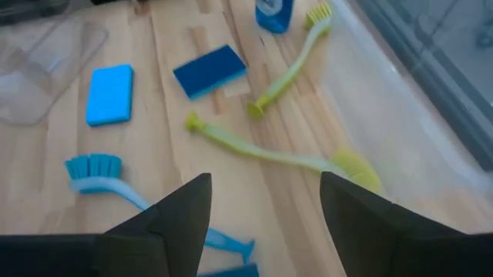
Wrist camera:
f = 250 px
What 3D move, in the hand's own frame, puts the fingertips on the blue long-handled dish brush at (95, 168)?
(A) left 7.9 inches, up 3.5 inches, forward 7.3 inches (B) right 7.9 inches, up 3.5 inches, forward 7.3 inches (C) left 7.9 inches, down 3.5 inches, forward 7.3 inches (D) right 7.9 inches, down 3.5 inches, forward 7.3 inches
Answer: C
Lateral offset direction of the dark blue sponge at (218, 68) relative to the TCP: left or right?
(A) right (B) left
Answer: B
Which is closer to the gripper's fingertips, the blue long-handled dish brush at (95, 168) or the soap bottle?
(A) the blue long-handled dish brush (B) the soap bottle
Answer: A
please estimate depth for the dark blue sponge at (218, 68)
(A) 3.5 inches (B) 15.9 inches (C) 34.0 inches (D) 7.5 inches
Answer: B
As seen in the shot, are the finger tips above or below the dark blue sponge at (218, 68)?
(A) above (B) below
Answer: B
